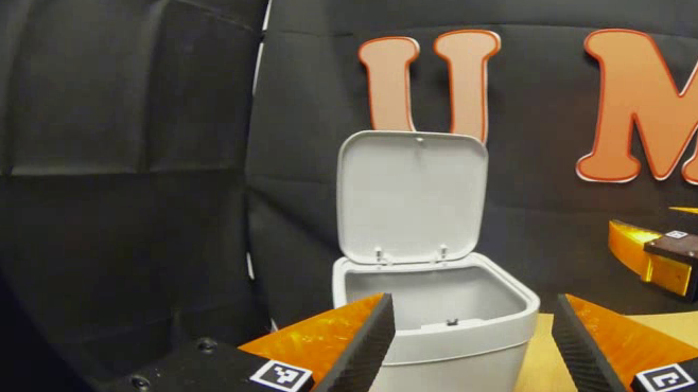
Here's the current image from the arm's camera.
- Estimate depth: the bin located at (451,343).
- 12.9 in
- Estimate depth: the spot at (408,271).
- 21.6 in
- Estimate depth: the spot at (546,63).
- 21.6 in
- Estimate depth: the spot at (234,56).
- 33.9 in
